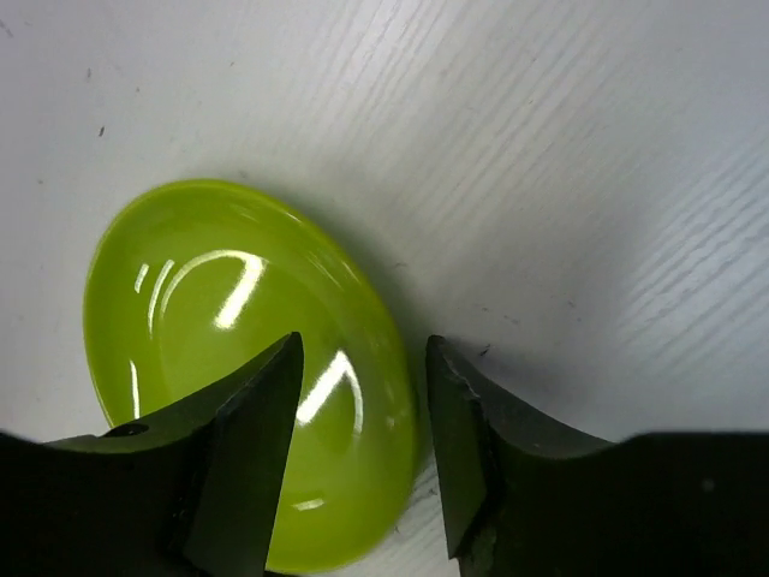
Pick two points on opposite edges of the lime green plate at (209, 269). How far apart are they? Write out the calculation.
Actual span ≈ 14.0 cm
Edges: (110, 230), (406, 501)
Span in pixels = √((406 − 110)² + (501 − 230)²) = 401 px
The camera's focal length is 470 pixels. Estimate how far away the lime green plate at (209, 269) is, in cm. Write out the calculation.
Distance from the camera = focal length × actual span / span in pixels = 470 × 14.0 / 401 = 16.4 cm
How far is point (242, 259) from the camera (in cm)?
16.1
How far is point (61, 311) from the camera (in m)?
0.225
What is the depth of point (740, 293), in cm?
11.5
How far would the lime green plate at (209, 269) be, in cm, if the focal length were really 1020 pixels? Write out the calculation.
Distance from the camera = focal length × actual span / span in pixels = 1020 × 14.0 / 401 = 35.6 cm
